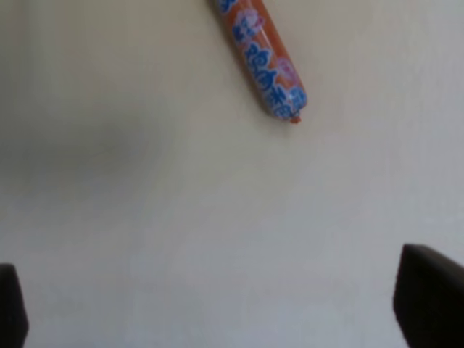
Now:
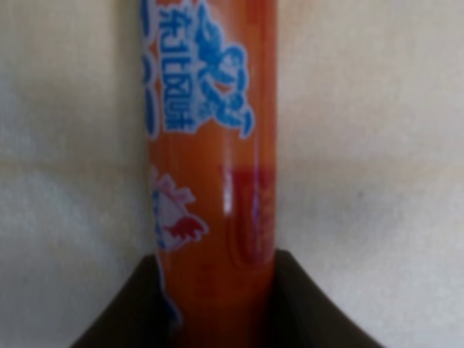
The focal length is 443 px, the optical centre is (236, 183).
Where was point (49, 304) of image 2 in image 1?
[160, 88]
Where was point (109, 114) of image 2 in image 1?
[183, 17]
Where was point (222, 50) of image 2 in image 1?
out of view
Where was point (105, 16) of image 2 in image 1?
out of view
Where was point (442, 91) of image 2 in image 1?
[304, 11]
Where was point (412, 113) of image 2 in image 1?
[293, 19]
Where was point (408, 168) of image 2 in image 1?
[294, 40]
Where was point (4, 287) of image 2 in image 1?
[144, 81]
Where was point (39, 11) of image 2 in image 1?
out of view
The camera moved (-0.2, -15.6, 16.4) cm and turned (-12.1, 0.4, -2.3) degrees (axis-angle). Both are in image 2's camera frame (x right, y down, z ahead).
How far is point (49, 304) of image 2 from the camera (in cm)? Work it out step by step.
Same point in image 1: (160, 88)
Lens distortion: small
Corrected for the turn = (160, 88) rotated by (12.1, -0.4, 2.3) degrees = (157, -20)
Shift in y = -20 - 304 = -324 px
Pixels from centre = -20 - 183 = -203 px
Depth = (focal length * move down - pixels from centre * move ahead) / shift = (443 * (-15.6) - (-203) * 16.4) / (-324) = (-6910.8 - (-3329.2)) / (-324) = -3581.6 / (-324) = 11.1 cm
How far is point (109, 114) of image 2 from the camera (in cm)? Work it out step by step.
Same point in image 1: (183, 17)
Lens distortion: small
Corrected for the turn = (183, 17) rotated by (12.1, -0.4, 2.3) degrees = (183, -103)
Shift in y = -103 - 114 = -217 px
Pixels from centre = -103 - 183 = -286 px
Depth = (focal length * move down - pixels from centre * move ahead) / shift = (443 * (-15.6) - (-286) * 16.4) / (-217) = (-6910.8 - (-4690.4)) / (-217) = -2220.4 / (-217) = 10.2 cm
